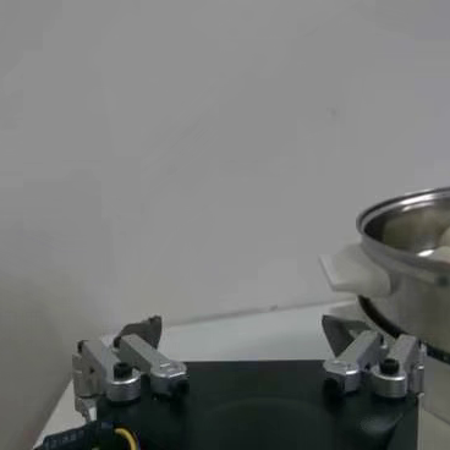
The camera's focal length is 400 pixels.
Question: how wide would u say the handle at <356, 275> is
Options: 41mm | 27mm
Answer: 41mm

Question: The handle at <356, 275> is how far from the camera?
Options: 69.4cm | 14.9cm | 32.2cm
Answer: 32.2cm

